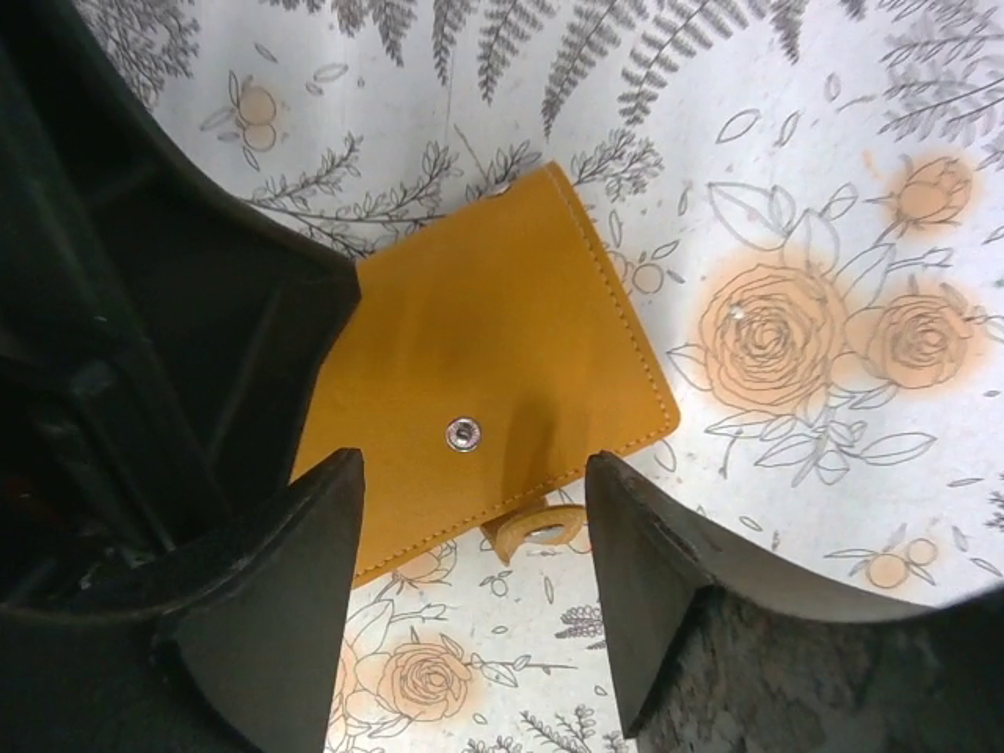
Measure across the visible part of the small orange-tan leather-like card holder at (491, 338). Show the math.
True size ≈ 7.5 cm
Edge pixels: (391, 246), (524, 506)
Size in the image = sqrt((524 - 391)^2 + (506 - 246)^2) = 292 px
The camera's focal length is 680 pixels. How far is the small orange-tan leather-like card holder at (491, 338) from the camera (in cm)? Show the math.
Distance from the camera = focal length * true size / size in the image = 680 * 7.5 / 292 = 17.5 cm
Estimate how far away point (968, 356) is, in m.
0.186
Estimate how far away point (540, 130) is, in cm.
18.1
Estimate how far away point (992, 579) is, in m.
0.195
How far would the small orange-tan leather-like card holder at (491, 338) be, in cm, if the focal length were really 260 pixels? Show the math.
Distance from the camera = focal length * true size / size in the image = 260 * 7.5 / 292 = 6.7 cm
